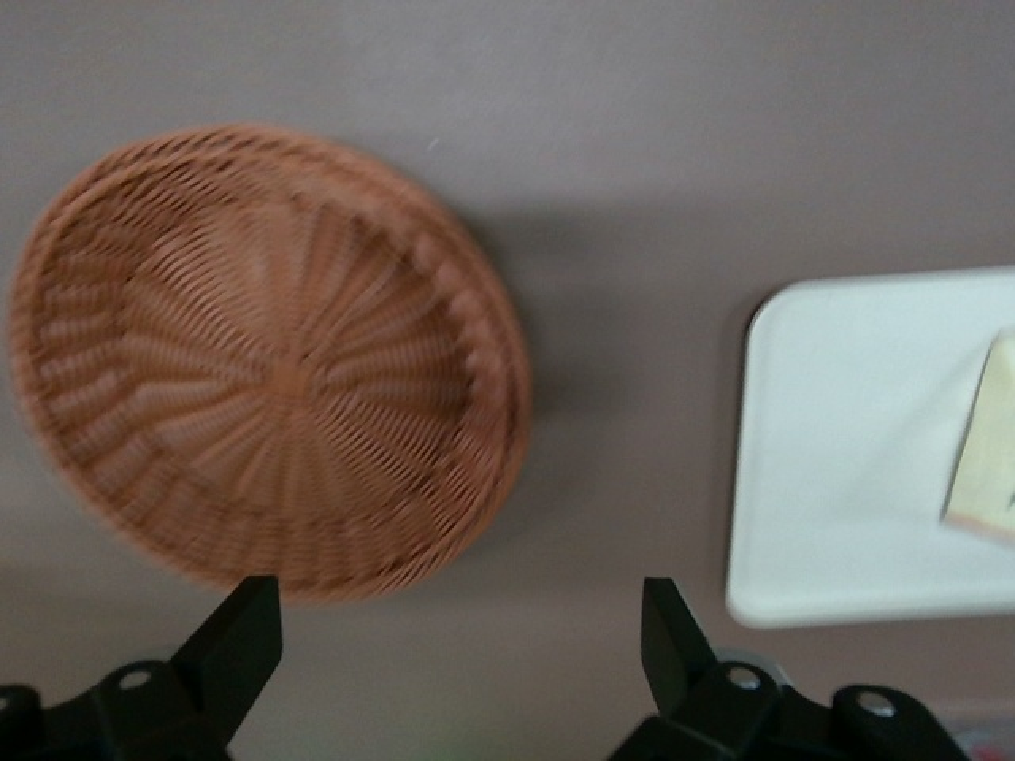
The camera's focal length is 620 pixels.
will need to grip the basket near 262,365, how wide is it 0.287 meters
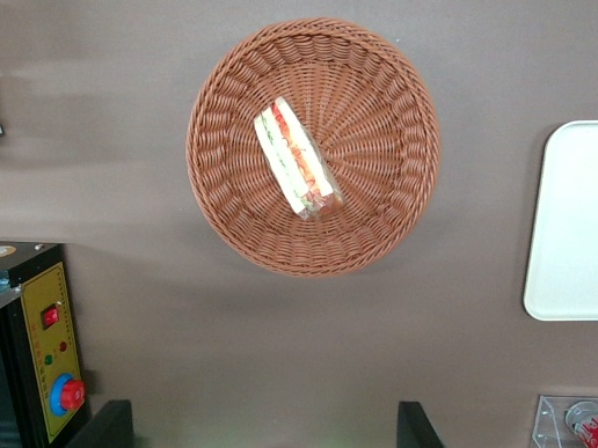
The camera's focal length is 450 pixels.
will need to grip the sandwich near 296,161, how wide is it 0.054 meters
